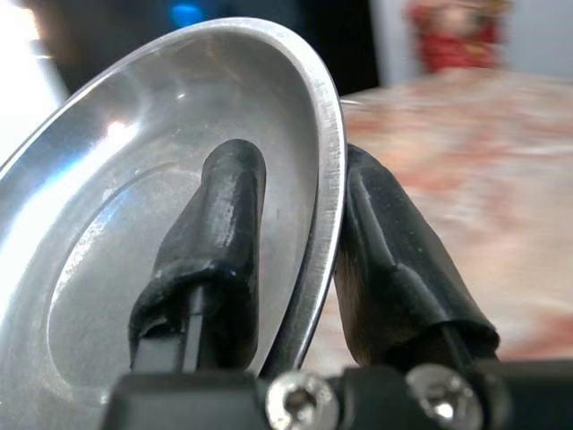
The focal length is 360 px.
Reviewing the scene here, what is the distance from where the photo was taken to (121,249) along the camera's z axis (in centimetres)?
15.6

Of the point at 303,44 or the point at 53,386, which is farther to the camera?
the point at 53,386

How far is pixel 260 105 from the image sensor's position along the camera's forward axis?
134mm

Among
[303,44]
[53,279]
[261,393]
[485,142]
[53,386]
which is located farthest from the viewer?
[485,142]

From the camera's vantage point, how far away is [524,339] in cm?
21.9

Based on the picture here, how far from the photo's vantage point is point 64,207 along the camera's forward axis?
18.6 cm

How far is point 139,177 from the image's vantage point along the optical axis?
0.175 metres

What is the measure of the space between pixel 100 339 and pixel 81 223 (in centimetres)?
7.1

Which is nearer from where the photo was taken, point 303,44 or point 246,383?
point 246,383

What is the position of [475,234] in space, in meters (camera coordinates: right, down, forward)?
(0.168, 0.020, 0.314)

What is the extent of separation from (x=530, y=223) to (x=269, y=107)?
29.3cm

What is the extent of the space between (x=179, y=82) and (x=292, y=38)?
77 millimetres

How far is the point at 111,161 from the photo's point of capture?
0.185 metres

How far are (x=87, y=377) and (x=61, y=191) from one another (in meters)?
0.102

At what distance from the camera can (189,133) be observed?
16.5 cm

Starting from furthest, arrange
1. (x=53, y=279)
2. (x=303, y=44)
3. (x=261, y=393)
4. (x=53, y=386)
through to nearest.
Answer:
(x=53, y=279)
(x=53, y=386)
(x=303, y=44)
(x=261, y=393)

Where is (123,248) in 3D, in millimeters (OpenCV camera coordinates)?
(-71, 16, 156)

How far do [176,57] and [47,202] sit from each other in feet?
0.336

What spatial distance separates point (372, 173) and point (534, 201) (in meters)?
0.352

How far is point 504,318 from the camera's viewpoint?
9.14 inches

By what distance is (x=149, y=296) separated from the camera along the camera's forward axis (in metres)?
0.065

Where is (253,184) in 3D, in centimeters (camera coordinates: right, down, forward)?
(-0.7, -0.6, 7.5)

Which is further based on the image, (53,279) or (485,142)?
(485,142)
